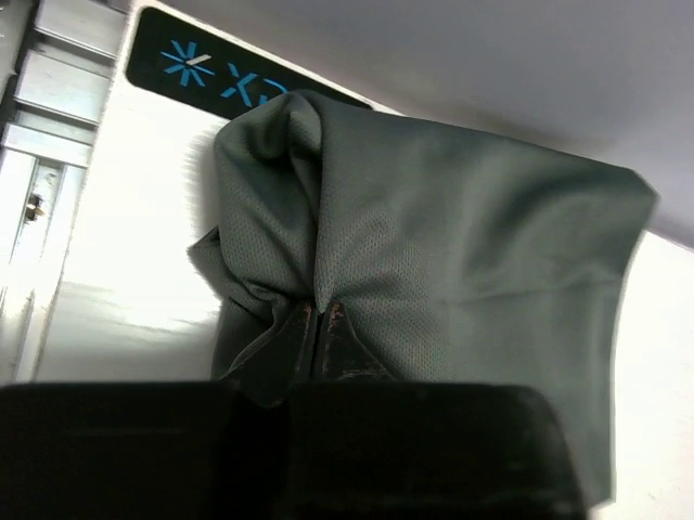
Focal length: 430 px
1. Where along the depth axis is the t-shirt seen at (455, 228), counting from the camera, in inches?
The depth is 7.3 inches.
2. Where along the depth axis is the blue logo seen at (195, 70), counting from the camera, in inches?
The depth is 6.6 inches.
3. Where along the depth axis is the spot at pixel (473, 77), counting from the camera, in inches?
The depth is 7.8 inches.
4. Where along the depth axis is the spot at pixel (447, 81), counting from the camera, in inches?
The depth is 7.9 inches.
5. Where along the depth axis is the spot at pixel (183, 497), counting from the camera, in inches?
The depth is 1.2 inches.
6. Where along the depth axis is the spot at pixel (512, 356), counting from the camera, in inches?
The depth is 8.1 inches.
